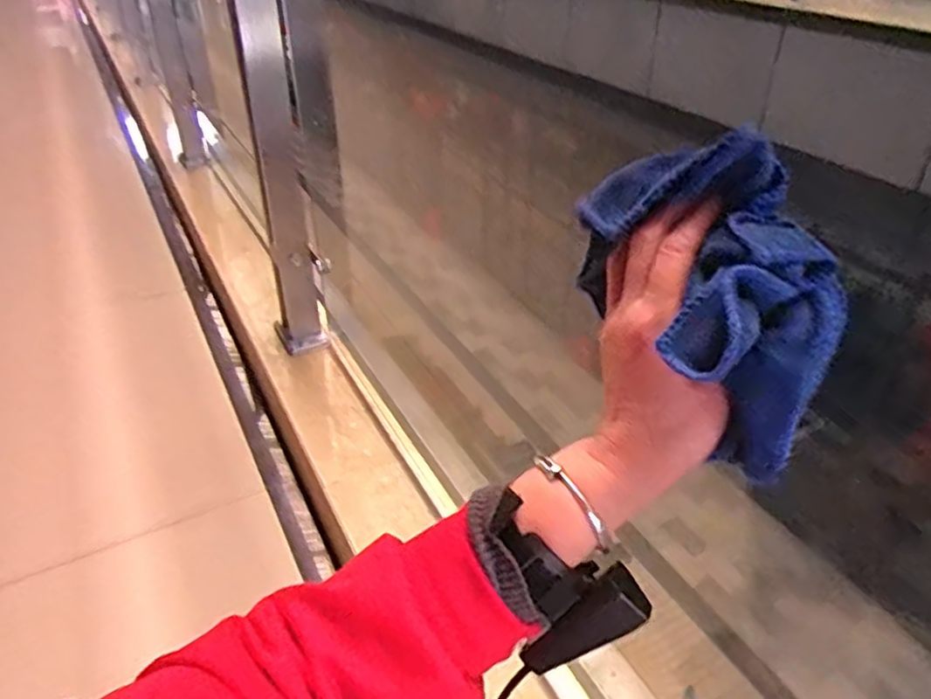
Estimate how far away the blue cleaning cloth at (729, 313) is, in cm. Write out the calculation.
Endpoints: (581, 198), (786, 465)
Real size ≈ 16.9 cm
Apparent size = √((786 - 581)² + (465 - 198)²) = 337 px
Focal length ≈ 670 px
Distance from the camera = focal length · real size / apparent size = 670 · 16.9 / 337 = 33.6 cm
